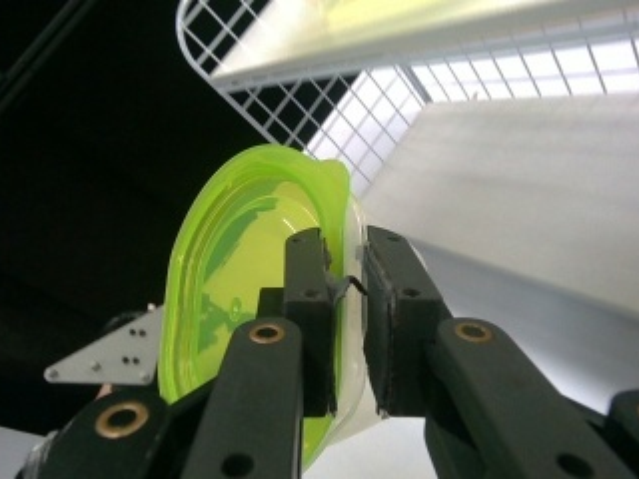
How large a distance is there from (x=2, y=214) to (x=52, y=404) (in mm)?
536

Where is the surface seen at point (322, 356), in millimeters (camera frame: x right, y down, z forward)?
(0, 22, 80)

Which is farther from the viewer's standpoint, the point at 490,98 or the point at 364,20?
the point at 490,98

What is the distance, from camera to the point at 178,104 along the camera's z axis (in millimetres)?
1164

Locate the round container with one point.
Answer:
(232, 270)

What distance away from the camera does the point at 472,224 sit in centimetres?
33.1

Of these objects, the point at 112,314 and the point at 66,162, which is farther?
the point at 112,314

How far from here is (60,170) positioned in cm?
106.4

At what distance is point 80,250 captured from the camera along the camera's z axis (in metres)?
1.130

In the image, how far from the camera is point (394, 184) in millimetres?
421

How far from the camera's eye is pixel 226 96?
0.349 meters

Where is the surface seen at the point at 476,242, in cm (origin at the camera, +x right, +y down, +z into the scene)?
(11.4, 0.2, 31.9)

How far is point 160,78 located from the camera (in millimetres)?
1123

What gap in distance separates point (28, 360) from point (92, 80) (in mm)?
739

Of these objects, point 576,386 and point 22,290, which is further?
point 22,290

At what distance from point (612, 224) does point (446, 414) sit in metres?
0.247

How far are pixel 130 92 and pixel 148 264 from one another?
1.548ft

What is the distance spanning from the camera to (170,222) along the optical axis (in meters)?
1.251
